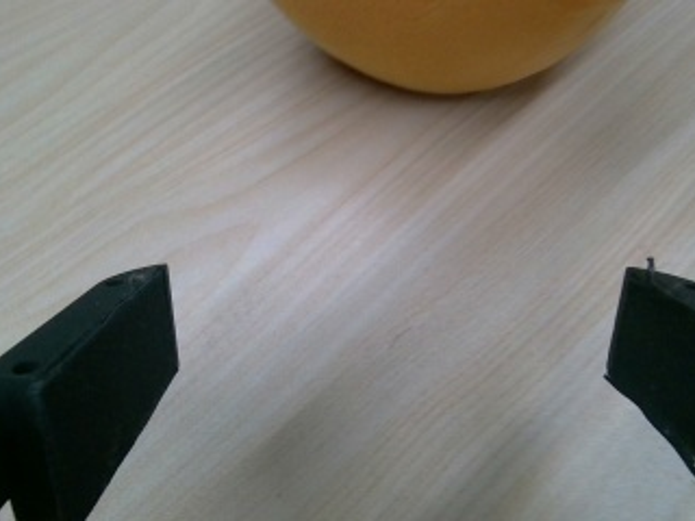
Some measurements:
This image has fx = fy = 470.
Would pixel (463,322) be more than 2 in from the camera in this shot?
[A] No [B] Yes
B
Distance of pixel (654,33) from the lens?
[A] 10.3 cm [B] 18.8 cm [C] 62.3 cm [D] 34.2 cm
B
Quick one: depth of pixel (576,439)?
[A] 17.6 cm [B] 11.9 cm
B
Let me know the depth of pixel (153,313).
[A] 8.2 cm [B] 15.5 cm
A
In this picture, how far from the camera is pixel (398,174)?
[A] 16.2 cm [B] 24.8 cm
A
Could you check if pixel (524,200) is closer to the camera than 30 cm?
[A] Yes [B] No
A
